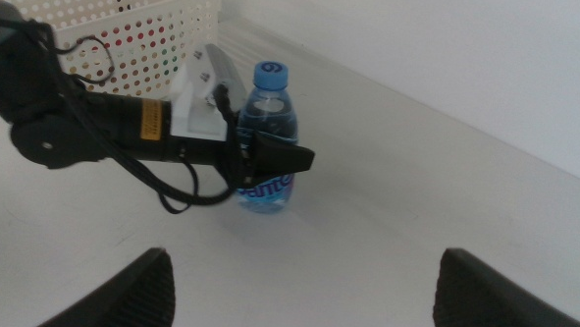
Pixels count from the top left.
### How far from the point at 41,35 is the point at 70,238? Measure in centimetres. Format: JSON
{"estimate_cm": 21.4}

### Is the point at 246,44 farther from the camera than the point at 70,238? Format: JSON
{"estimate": true}

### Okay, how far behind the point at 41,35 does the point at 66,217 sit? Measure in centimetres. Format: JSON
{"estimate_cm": 15.0}

